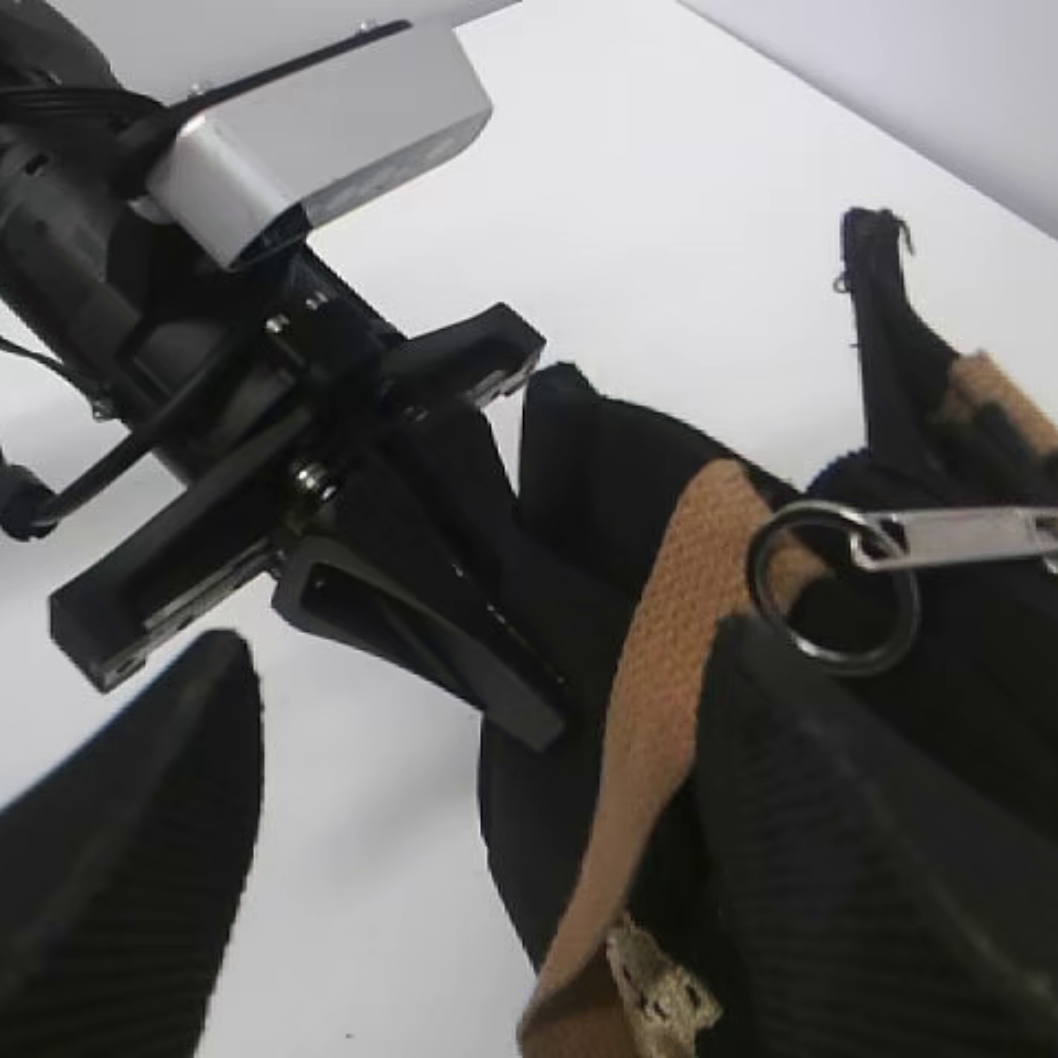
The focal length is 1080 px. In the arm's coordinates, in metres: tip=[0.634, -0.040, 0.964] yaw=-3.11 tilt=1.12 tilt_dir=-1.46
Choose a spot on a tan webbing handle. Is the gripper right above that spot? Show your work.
Tan webbing handle: pixel (662, 686)
Where the gripper would land: (576, 1011)
Offset right in the picture ≈ 0.023 m
Offset up in the picture ≈ 0.031 m
Picture right, in the arm's axes = (cos(yaw), sin(yaw)) = (cos(-3.11), sin(-3.11)) = (-1.000, -0.032)
Picture up, in the arm's axes = (-sin(yaw), cos(yaw)) = (0.032, -1.000)
Move = offset right · picture right + offset up · picture up = 0.023 · (-1.000, -0.032) + 0.031 · (0.032, -1.000) = (-0.022, -0.032) m
Goal = tip + move = (0.634, -0.040) + (-0.022, -0.032) = (0.612, -0.072) m
Length of the move = √((-0.022)² + (-0.032)²) = 0.039 m
Lined up (within 0.02 m)? 0.039 ≥ 0.02, so no
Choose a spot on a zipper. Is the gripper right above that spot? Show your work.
Zipper: pixel (984, 534)
Where the gripper would land: (576, 1011)
Offset right in the picture ≈ 0.066 m
Offset up in the picture ≈ 0.028 m
Picture right, in the arm's axes = (cos(yaw), sin(yaw)) = (cos(-3.11), sin(-3.11)) = (-1.000, -0.032)
Picture up, in the arm's axes = (-sin(yaw), cos(yaw)) = (0.032, -1.000)
Move = offset right · picture right + offset up · picture up = 0.066 · (-1.000, -0.032) + 0.028 · (0.032, -1.000) = (-0.065, -0.030) m
Goal = tip + move = (0.634, -0.040) + (-0.065, -0.030) = (0.569, -0.070) m
Length of the move = √((-0.065)² + (-0.030)²) = 0.072 m
Lined up (within 0.02 m)? 0.072 ≥ 0.02, so no
